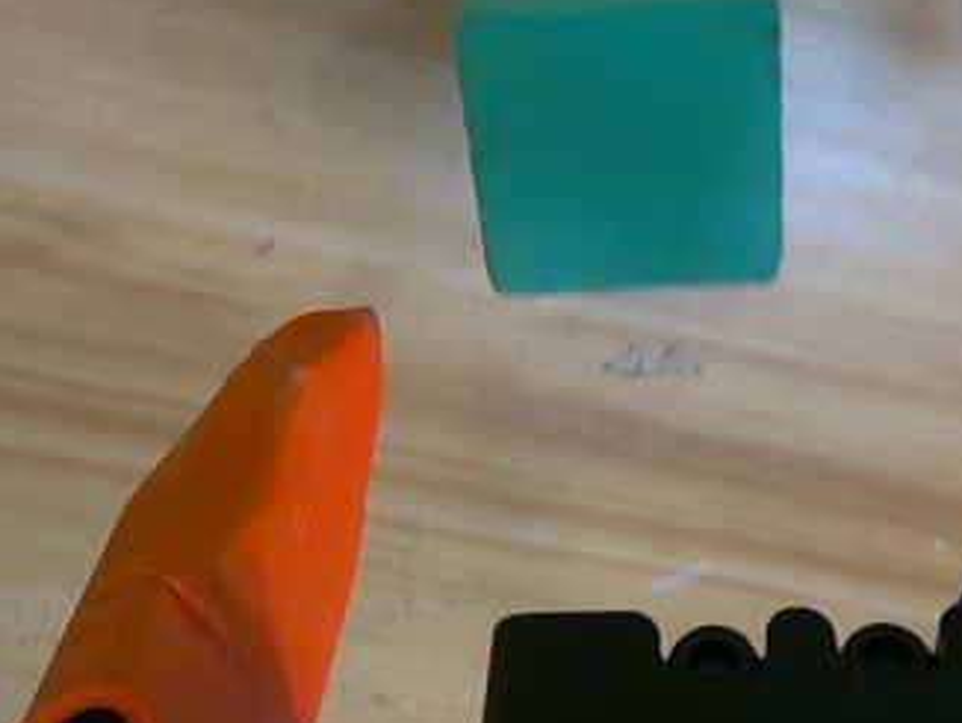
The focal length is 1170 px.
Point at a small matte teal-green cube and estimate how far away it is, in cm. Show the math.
Position in the image: (621, 107)
Opposite edges: (464, 120), (779, 101)
Span in the image = sqrt((779 - 464)**2 + (120 - 101)**2) = 316 px
Actual span ~ 4.0 cm
Depth = focal length * actual span / span in the image = 1170 * 4.0 / 316 = 14.8 cm
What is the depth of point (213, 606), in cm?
9.4
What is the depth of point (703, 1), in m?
0.14
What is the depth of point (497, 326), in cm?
21.0
